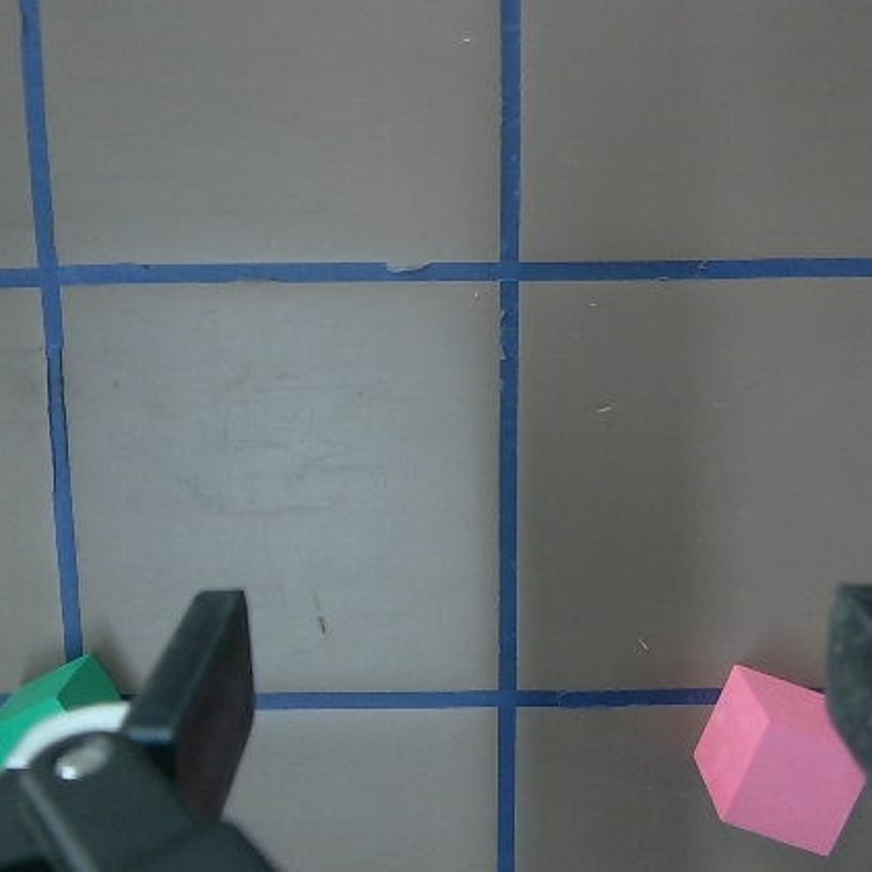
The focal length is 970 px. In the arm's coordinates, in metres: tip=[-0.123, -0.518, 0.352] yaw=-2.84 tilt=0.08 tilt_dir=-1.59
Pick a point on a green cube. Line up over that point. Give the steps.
Green cube: at (50, 709)
Where the gripper would land: (491, 356)
Gap right in the picture ~ -0.223 m
Gap up in the picture ~ -0.168 m
Picture right, in the arm's axes = (cos(yaw), sin(yaw)) = (cos(-2.84), sin(-2.84)) = (-0.955, -0.297)
Picture up, in the arm's axes = (-sin(yaw), cos(yaw)) = (0.297, -0.955)
Move = gap right * picture right + gap up * picture up = -0.223 * (-0.955, -0.297) + (-0.168) * (0.297, -0.955) = (0.163, 0.227) m
Target = tip + move = (-0.123, -0.518) + (0.163, 0.227) = (0.040, -0.291) m
Distance to move = sqrt(0.163**2 + 0.227**2) = 0.279 m
Lined up before moving (within 0.02 m)? 0.279 >= 0.02, so no
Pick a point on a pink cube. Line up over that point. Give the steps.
Pink cube: at (782, 759)
Where the gripper would land: (491, 356)
Gap right in the picture ~ 0.138 m
Gap up in the picture ~ -0.192 m
Picture right, in the arm's axes = (cos(yaw), sin(yaw)) = (cos(-2.84), sin(-2.84)) = (-0.955, -0.297)
Picture up, in the arm's axes = (-sin(yaw), cos(yaw)) = (0.297, -0.955)
Move = gap right * picture right + gap up * picture up = 0.138 * (-0.955, -0.297) + (-0.192) * (0.297, -0.955) = (-0.189, 0.142) m
Target = tip + move = (-0.123, -0.518) + (-0.189, 0.142) = (-0.312, -0.376) m
Distance to move = sqrt((-0.189)**2 + 0.142**2) = 0.236 m
Lined up before moving (within 0.02 m)? 0.236 >= 0.02, so no
